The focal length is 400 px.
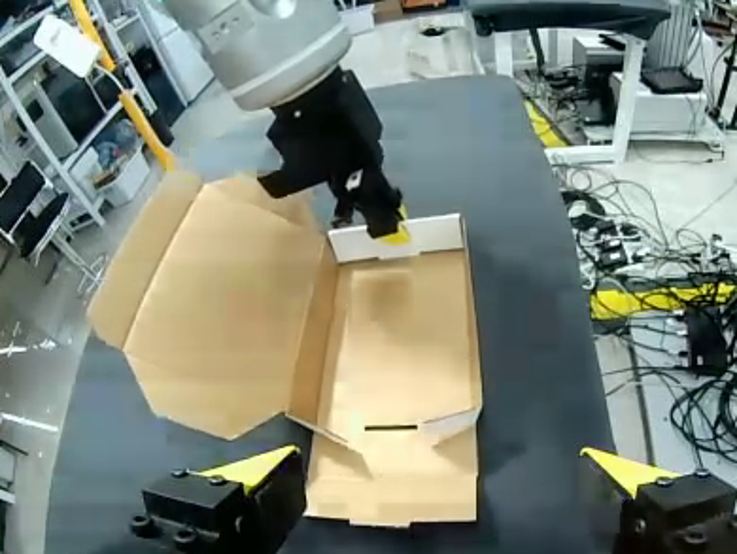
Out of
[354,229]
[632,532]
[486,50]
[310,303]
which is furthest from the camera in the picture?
[486,50]

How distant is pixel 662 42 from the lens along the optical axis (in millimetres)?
1201

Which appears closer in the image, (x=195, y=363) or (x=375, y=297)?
(x=195, y=363)

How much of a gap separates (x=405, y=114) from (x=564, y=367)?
1.531 feet

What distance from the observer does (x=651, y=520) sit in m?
0.055

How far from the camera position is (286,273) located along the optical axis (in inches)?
13.58

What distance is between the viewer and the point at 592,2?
89.8cm

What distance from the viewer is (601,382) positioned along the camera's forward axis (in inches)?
10.73

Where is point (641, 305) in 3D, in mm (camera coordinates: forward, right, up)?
(997, 814, -73)

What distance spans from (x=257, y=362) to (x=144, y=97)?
12.548 feet

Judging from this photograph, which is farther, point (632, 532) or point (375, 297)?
point (375, 297)

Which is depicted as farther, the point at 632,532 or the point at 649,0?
the point at 649,0

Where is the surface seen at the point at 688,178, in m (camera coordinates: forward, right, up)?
(1.313, 1.382, 0.483)

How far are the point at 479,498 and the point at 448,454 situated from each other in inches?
1.63

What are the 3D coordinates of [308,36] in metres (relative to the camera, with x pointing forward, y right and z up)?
(0.205, -0.041, 0.141)

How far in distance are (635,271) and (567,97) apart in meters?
1.089

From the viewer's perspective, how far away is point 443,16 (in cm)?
331.8

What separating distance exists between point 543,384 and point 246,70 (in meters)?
0.309

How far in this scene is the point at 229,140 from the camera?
29.31 inches

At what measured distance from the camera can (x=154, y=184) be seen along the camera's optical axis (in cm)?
261.3

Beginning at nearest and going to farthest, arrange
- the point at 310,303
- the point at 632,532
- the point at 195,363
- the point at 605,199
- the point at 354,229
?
the point at 632,532
the point at 195,363
the point at 310,303
the point at 354,229
the point at 605,199

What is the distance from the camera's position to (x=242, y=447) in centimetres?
33.6

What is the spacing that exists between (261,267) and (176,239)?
0.077 metres
